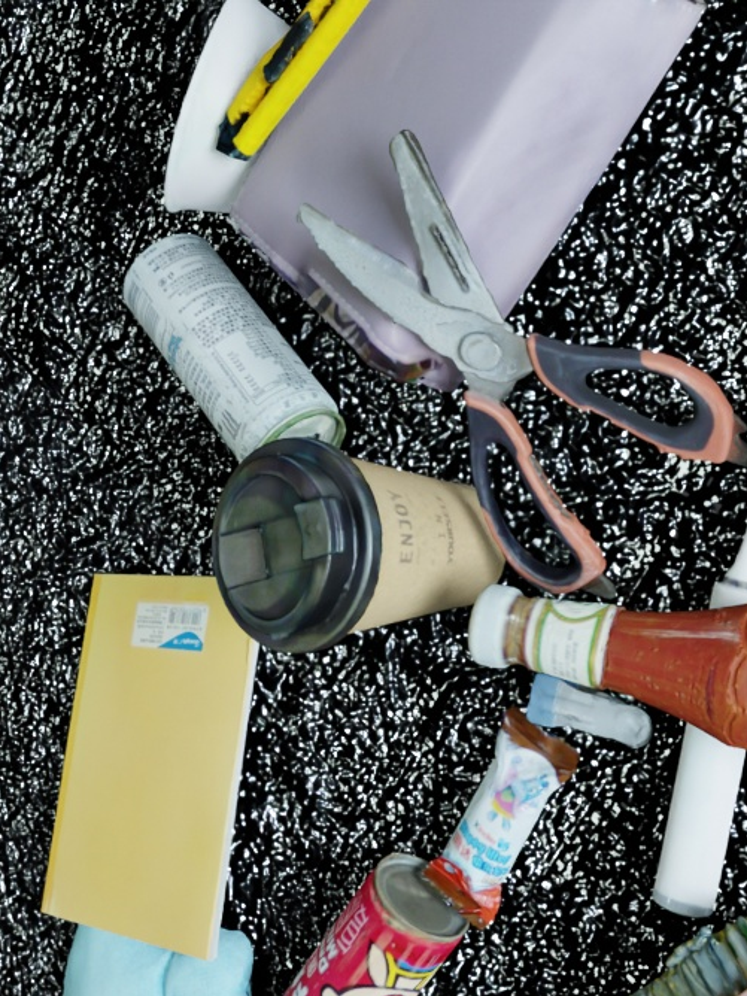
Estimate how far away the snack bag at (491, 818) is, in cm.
64.5
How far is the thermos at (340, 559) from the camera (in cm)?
61.9
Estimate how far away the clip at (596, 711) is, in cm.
61.7
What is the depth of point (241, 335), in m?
0.704
